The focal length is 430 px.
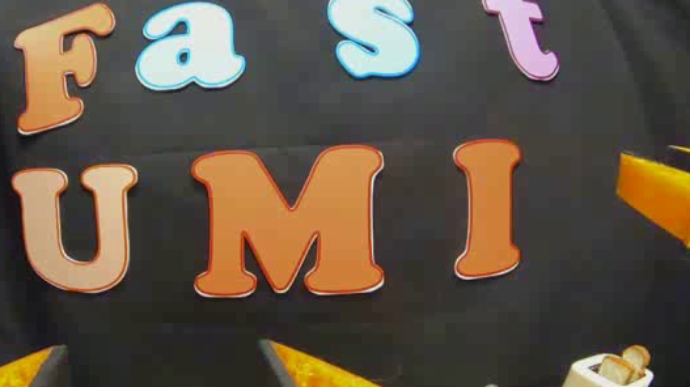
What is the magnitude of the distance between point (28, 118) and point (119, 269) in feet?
1.537

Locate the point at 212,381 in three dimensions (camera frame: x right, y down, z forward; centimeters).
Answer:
(-22.9, 44.0, 75.0)

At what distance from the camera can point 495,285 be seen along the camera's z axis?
0.813m

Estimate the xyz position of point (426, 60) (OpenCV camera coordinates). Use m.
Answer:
(0.192, -0.300, 0.840)

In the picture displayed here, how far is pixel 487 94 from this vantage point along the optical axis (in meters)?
0.851

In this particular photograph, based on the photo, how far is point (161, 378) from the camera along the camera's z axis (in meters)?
0.743

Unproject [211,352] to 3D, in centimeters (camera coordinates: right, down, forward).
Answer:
(-23.7, 36.4, 75.3)

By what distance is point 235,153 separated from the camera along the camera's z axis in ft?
2.527

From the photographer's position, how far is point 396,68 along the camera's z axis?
2.721 feet

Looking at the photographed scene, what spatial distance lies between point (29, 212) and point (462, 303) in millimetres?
968

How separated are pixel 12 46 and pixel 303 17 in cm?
73.9

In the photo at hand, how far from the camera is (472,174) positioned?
2.702ft

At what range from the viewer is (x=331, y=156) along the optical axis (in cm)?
78.7

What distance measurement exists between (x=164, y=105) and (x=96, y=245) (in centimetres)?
36.8

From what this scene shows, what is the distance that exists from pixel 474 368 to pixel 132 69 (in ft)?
3.400

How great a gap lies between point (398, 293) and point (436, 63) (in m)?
0.517

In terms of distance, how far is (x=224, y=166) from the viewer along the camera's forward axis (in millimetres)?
767

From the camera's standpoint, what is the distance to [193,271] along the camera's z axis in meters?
0.757
